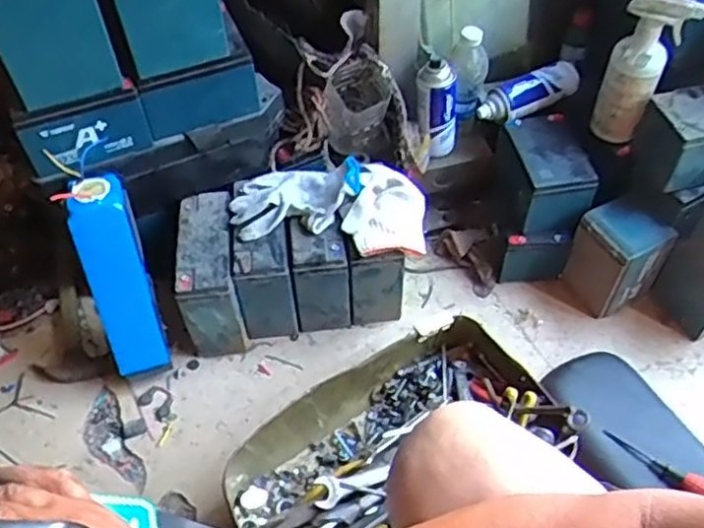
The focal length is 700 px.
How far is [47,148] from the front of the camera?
2.808 ft

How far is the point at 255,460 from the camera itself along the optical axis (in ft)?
3.029

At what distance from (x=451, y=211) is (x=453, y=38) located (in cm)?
27.6

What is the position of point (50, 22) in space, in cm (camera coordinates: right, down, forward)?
(-32.4, -26.0, 75.2)

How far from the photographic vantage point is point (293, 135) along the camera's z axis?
105.9 cm

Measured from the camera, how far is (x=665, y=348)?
100.1 cm

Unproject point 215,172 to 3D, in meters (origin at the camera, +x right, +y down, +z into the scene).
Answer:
(-0.196, -0.131, 1.002)

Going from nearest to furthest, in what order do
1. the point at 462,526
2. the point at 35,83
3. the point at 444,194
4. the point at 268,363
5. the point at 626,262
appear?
the point at 462,526 → the point at 35,83 → the point at 626,262 → the point at 268,363 → the point at 444,194

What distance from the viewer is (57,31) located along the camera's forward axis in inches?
29.97

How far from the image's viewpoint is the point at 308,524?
0.786 meters

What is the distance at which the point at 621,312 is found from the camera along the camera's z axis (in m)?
1.037

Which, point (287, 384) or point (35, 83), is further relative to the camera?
point (287, 384)

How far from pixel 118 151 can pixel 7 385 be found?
405mm

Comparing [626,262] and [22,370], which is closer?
[626,262]

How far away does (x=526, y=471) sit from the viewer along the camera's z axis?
43.6 centimetres

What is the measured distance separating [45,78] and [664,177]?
76.5 cm

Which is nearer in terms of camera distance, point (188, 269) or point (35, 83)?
point (35, 83)

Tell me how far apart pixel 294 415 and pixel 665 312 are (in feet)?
1.820

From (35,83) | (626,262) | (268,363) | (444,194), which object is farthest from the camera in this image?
(444,194)

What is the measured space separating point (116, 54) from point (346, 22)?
341 millimetres

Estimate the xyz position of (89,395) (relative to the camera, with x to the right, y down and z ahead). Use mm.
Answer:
(-380, 190, 1011)

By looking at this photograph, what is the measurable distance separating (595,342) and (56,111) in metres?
0.788

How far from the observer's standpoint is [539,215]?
0.990 m
